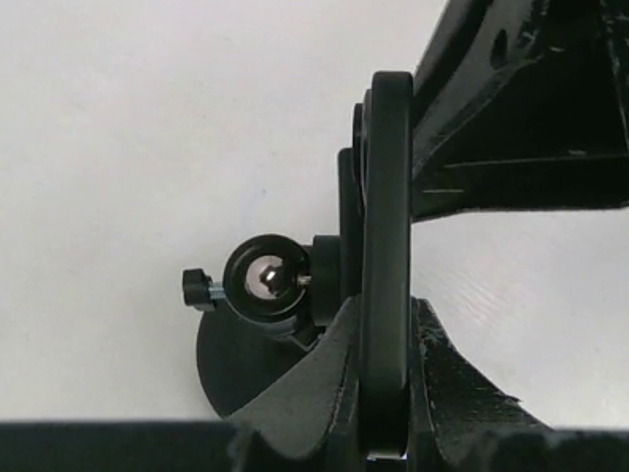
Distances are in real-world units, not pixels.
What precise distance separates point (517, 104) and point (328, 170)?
24.3cm

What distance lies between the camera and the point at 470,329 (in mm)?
354

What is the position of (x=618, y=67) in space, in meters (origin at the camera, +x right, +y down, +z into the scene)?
(0.068, -0.038, 0.133)

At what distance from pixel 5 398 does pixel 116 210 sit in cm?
11.9

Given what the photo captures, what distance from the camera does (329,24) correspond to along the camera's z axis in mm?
431

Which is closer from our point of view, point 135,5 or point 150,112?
point 150,112

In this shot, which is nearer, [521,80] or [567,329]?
[521,80]

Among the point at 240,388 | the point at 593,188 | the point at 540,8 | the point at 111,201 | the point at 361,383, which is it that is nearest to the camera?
the point at 361,383

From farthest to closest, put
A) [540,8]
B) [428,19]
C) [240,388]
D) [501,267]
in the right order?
1. [428,19]
2. [501,267]
3. [240,388]
4. [540,8]

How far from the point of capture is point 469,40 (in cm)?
16.5

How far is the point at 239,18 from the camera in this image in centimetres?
43.7

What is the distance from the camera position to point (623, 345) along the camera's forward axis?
0.345 meters

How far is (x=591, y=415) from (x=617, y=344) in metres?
0.045

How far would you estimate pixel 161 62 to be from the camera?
42.7 cm

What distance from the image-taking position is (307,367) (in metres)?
0.100

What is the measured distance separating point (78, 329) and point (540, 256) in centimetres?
27.3

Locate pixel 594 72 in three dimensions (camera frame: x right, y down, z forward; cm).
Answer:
(6.6, -3.9, 14.1)

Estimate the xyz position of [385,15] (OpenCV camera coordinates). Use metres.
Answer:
(0.050, -0.154, 0.432)

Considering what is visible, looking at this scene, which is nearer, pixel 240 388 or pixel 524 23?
pixel 524 23

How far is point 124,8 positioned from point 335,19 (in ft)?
0.473

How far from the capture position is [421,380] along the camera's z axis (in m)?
0.093

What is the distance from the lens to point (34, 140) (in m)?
0.413

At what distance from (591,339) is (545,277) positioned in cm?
4.5
